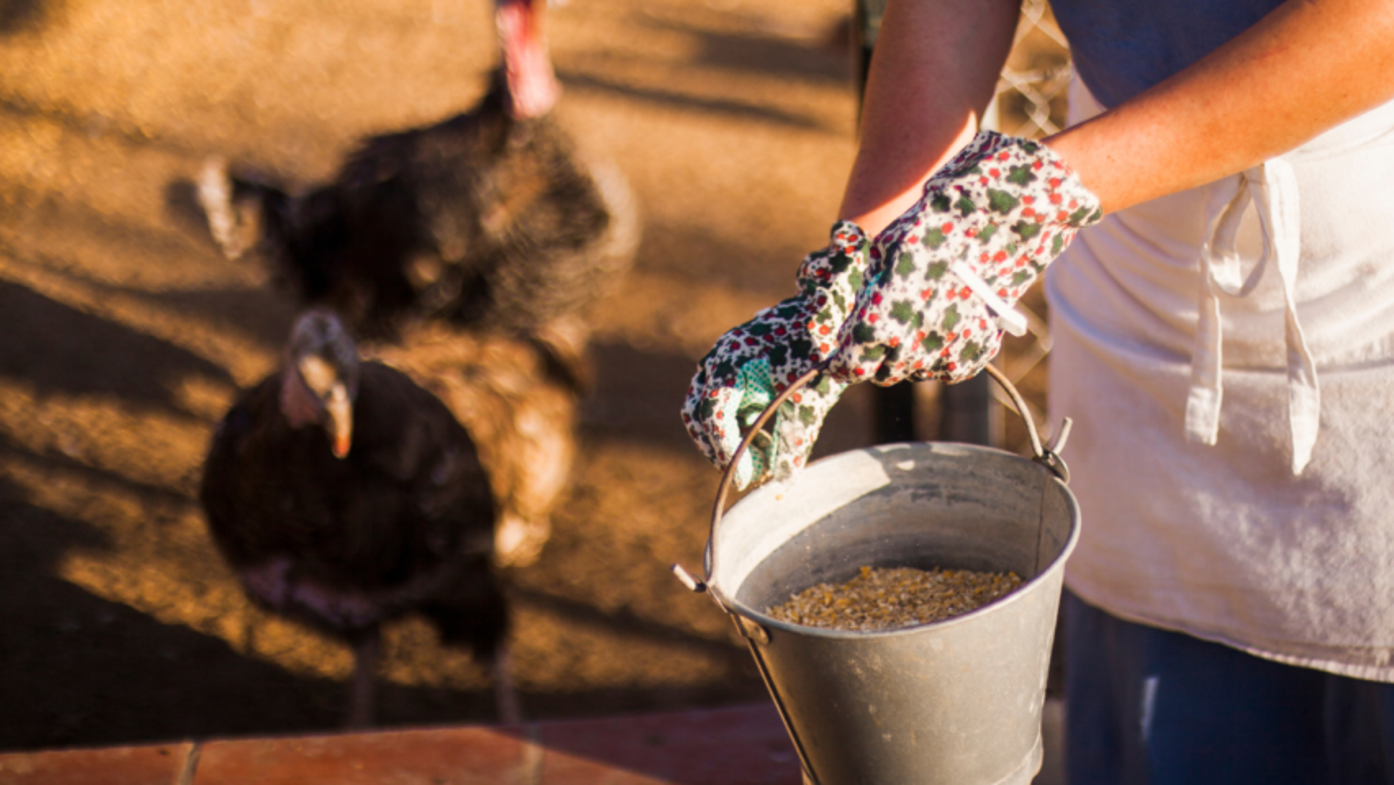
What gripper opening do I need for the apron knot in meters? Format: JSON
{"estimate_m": 0.065}
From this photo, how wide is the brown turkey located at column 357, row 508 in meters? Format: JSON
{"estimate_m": 0.341}
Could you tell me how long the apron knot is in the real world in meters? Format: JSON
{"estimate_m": 0.212}
